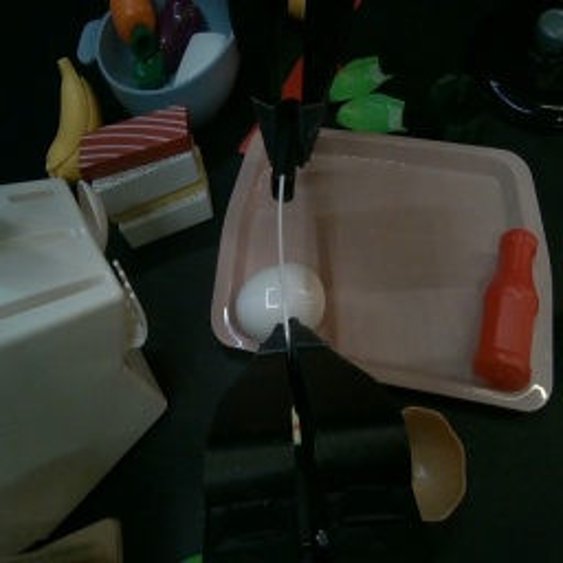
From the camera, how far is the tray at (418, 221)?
0.279 meters
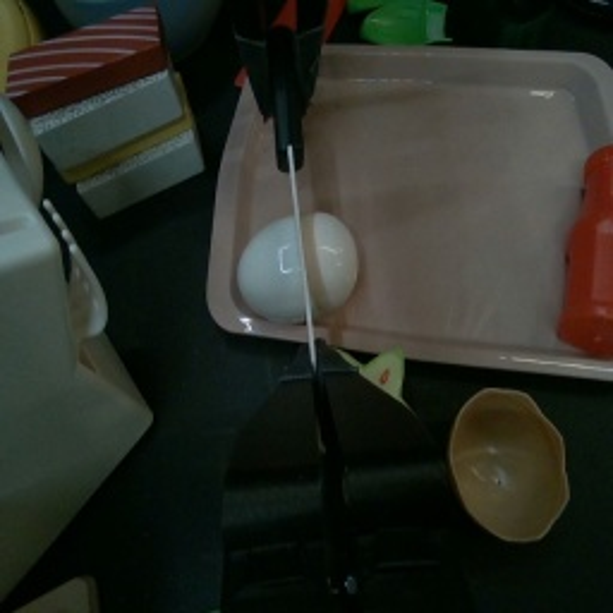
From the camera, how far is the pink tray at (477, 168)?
0.228 meters
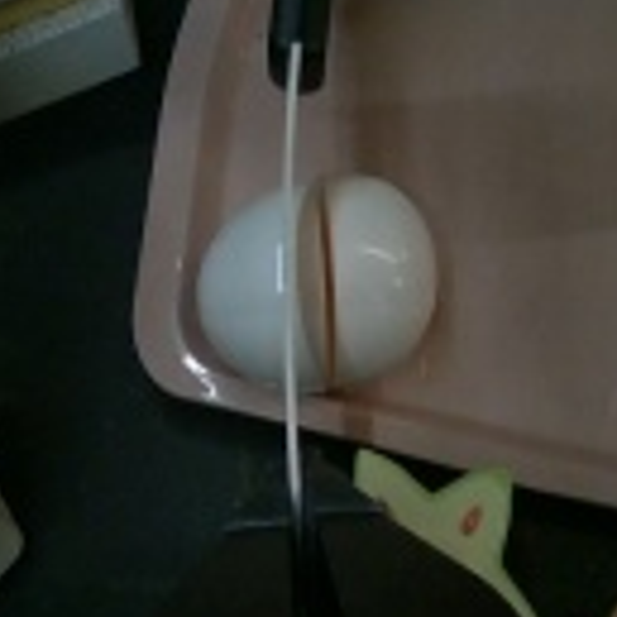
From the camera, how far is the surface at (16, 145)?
0.244 meters
